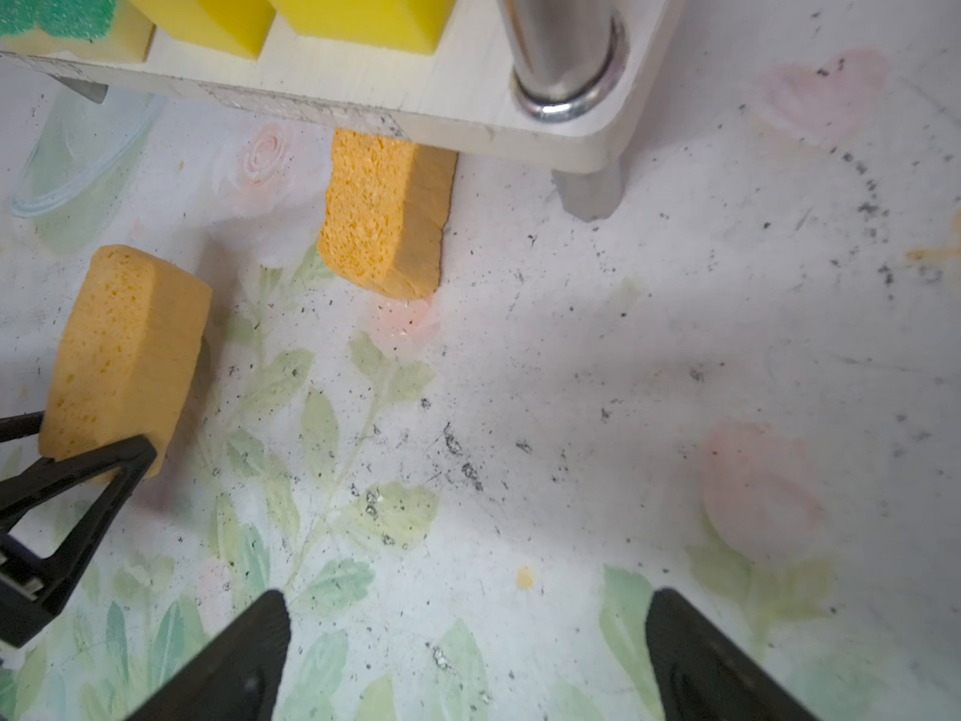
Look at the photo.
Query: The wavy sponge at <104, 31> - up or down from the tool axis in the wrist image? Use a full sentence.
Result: Aiming the end effector at the wavy sponge at <104, 31> requires, in the camera image, a move up.
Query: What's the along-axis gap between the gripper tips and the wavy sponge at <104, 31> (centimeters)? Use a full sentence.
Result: Moving straight along its axis, the tool tip reaches the level of the wavy sponge at <104, 31> after 17.8cm.
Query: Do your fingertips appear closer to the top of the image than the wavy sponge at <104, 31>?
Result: No.
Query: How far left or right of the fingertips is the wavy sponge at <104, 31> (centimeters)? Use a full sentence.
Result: Laterally, the wavy sponge at <104, 31> lies away from the gripper tips by 16.7cm to the left.
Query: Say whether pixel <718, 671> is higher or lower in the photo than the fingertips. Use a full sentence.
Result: In the photo, pixel <718, 671> appears lower than the fingertips.
